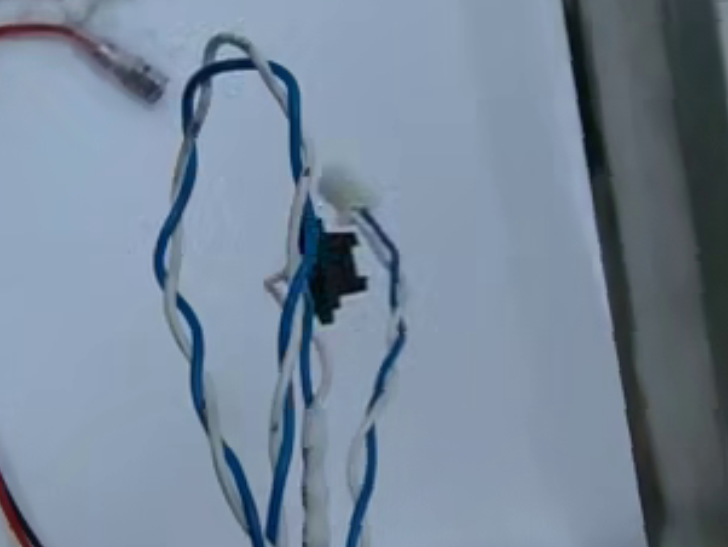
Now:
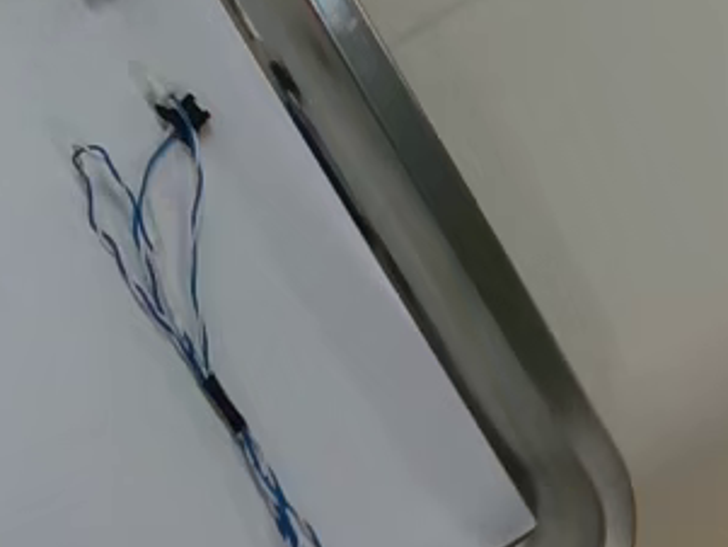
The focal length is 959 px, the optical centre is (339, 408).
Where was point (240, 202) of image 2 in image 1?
[481, 116]
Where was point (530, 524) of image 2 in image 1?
out of view
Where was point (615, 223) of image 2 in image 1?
out of view
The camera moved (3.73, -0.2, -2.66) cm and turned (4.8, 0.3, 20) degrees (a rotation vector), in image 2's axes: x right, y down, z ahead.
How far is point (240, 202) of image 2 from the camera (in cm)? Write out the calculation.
Match in image 1: (481, 116)
Lens distortion: small
Without the rotation = (481, 116) rotated by (-4.8, -0.3, -20) degrees = (381, 171)
Parallax in x = 381 - 240 = 141 px
Pixels from centre = 381 - 339 = 42 px
Depth = (focal length * move right - pixels from centre * move ahead) / parallax = (959 * 3.73 - 42 * (-2.66)) / 141 = (3577.07 - (-111.72)) / 141 = 3688.79 / 141 = 26.2 cm
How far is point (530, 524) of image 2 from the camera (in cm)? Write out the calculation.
Match in image 1: out of view, so can't triangulate
Depth by eye ≈ 28.1 cm
